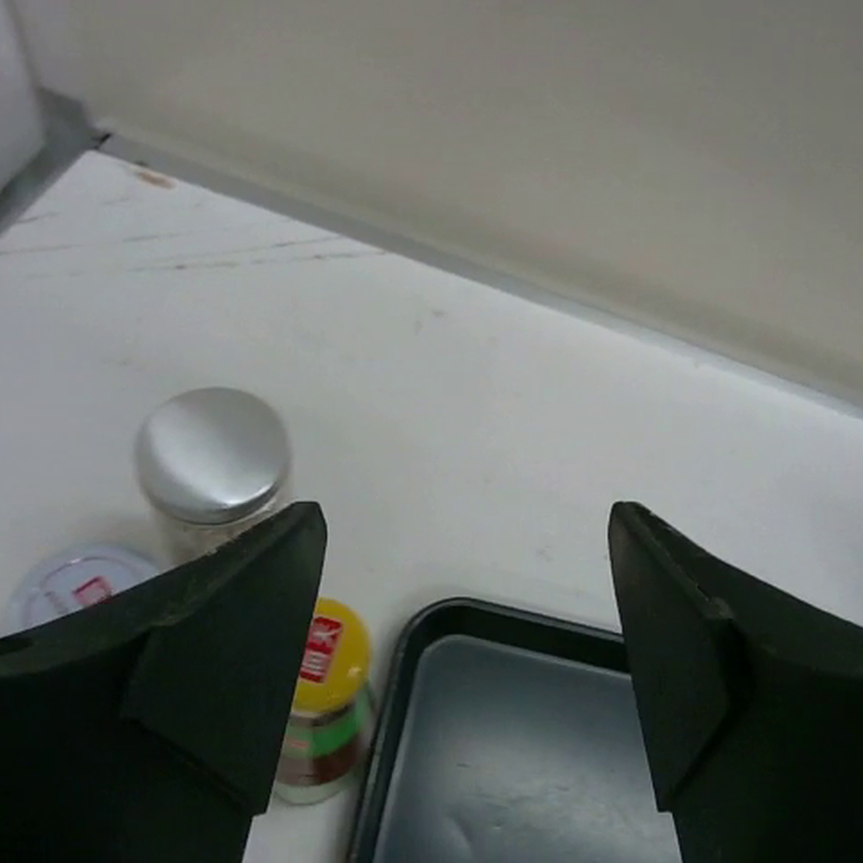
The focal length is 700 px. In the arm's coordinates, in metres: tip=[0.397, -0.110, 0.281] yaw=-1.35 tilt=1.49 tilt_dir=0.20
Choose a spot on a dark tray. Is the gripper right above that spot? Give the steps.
Dark tray: at (506, 759)
Spot straight below the gripper: (347, 754)
Gap right in the image: about 0.085 m
Gap up in the image: about 0.001 m
Image right, in the arm's axes = (cos(yaw), sin(yaw)) = (cos(-1.35), sin(-1.35)) = (0.219, -0.976)
Image up, in the arm's axes = (-sin(yaw), cos(yaw)) = (0.976, 0.219)
Move = gap right * image right + gap up * image up = 0.085 * (0.219, -0.976) + 0.001 * (0.976, 0.219) = (0.020, -0.083) m
New position = tip + move = (0.397, -0.110) + (0.020, -0.083) = (0.417, -0.193) m
Distance to move = sqrt(0.020^2 + (-0.083)^2) = 0.085 m
Lined up (within 0.02 m)? 0.085 >= 0.02, so no
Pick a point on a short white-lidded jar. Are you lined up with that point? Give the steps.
Short white-lidded jar: at (214, 450)
Spot straight below the gripper: (347, 754)
Gap right in the image: about -0.074 m
Gap up in the image: about 0.080 m
Image right, in the arm's axes = (cos(yaw), sin(yaw)) = (cos(-1.35), sin(-1.35)) = (0.219, -0.976)
Image up, in the arm's axes = (-sin(yaw), cos(yaw)) = (0.976, 0.219)
Move = gap right * image right + gap up * image up = -0.074 * (0.219, -0.976) + 0.080 * (0.976, 0.219) = (0.062, 0.090) m
New position = tip + move = (0.397, -0.110) + (0.062, 0.090) = (0.459, -0.020) m
Distance to move = sqrt(0.062^2 + 0.090^2) = 0.109 m
Lined up (within 0.02 m)? 0.109 >= 0.02, so no
